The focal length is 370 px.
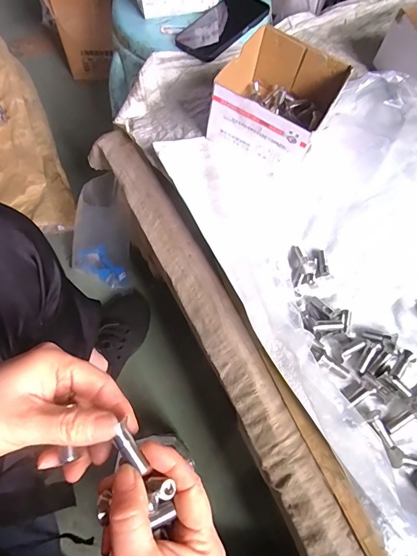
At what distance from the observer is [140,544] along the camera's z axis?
0.651 feet

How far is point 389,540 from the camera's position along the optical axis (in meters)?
0.297

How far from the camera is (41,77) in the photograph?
1.126m

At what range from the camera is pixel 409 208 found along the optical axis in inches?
17.79

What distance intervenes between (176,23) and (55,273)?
1.625 ft

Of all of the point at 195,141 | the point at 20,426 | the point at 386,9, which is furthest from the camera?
the point at 386,9

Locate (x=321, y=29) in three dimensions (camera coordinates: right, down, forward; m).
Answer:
(0.194, -0.426, 0.633)

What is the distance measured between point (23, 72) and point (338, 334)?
110.5cm

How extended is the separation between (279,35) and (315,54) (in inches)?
2.08

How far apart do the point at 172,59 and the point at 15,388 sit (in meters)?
0.543

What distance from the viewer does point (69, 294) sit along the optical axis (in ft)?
1.717

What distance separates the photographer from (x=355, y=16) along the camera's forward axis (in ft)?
2.166

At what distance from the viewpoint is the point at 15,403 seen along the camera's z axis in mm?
208

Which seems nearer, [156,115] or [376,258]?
[376,258]

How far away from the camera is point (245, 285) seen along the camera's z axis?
407 millimetres

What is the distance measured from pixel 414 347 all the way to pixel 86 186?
53.6 centimetres

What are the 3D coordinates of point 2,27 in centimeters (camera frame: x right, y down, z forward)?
(-63.2, -77.1, 113.3)

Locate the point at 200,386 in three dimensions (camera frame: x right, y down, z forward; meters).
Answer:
(-0.015, 0.207, 0.704)

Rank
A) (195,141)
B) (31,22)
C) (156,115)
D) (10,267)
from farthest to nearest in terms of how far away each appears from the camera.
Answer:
(31,22)
(156,115)
(195,141)
(10,267)

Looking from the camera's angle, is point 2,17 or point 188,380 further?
point 2,17

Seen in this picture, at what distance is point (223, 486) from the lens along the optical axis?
2.020 ft

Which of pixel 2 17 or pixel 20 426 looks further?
pixel 2 17

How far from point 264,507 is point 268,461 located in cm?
26.5
